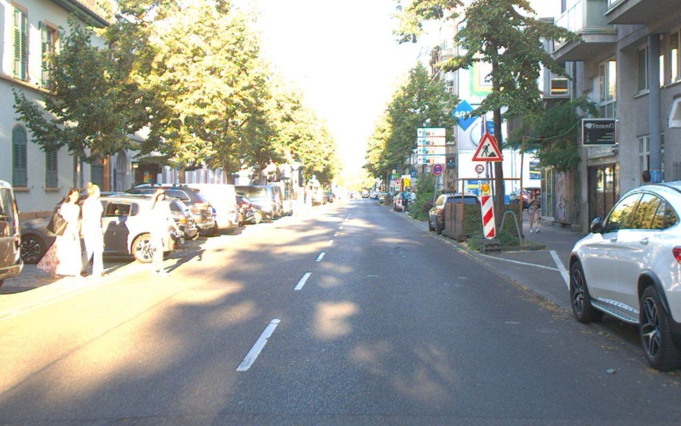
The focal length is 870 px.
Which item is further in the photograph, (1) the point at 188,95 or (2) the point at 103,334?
(1) the point at 188,95

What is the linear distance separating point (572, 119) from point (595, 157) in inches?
62.1

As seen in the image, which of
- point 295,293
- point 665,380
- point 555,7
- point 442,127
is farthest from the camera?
point 442,127

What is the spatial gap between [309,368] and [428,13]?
1912 centimetres

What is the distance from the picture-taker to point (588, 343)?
9049 millimetres

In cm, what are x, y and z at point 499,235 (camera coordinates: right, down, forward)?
(416, 57, 2255)

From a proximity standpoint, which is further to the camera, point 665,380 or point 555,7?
point 555,7

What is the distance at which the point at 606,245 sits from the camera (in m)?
9.41

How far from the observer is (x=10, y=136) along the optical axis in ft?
99.4

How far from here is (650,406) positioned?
6.40 metres

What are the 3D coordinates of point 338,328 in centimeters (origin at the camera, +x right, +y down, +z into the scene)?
(-1, 123, 974)

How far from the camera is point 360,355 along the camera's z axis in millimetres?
8253

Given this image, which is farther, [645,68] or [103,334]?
[645,68]

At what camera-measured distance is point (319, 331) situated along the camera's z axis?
967cm

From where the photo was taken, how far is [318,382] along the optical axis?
708 cm

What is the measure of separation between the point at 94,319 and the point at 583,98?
2241 cm

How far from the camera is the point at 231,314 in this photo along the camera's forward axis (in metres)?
11.1

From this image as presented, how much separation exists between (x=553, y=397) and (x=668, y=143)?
18.1 metres

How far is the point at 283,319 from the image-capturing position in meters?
10.4

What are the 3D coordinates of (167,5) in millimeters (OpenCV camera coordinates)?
(-6978, -7984, 35271)

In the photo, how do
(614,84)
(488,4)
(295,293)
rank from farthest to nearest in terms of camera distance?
(614,84) > (488,4) > (295,293)

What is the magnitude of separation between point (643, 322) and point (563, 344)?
2.93 feet

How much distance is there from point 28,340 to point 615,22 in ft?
58.4
